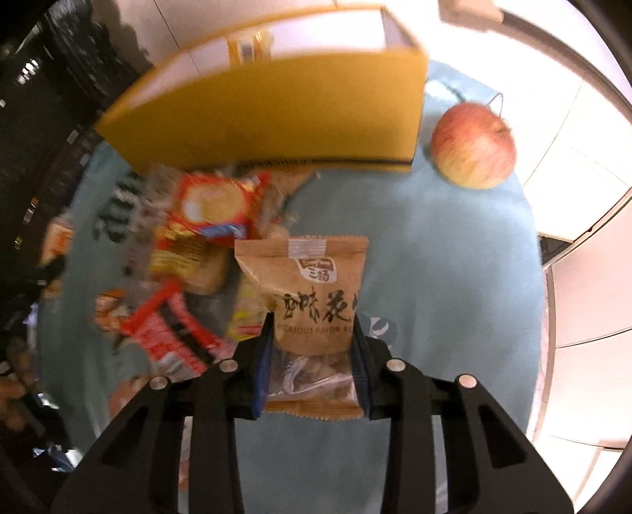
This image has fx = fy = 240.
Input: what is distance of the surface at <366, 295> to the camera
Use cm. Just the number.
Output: 17.1
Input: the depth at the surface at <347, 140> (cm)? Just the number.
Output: 19.0
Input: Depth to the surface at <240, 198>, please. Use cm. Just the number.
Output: 15.2
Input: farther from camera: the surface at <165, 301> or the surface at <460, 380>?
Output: surface at <165, 301>
